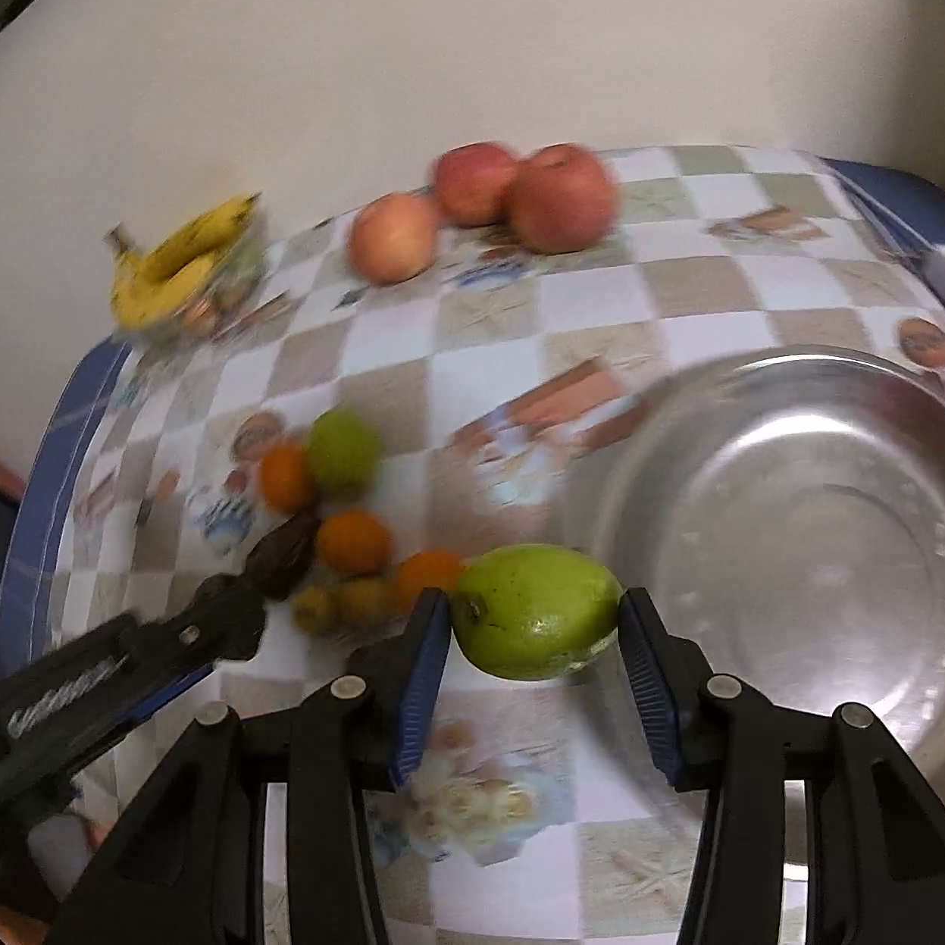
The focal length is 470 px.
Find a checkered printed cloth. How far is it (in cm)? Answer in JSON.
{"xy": [681, 289], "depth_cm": 25.3}
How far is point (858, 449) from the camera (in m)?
0.195
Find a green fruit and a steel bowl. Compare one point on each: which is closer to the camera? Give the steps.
Green fruit: at (533, 611), depth: about 10.9 cm
Steel bowl: at (812, 519), depth: about 18.9 cm
Comparison: 10.9 < 18.9
Closer: green fruit
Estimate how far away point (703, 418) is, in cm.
19.7
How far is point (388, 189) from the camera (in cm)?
38.8
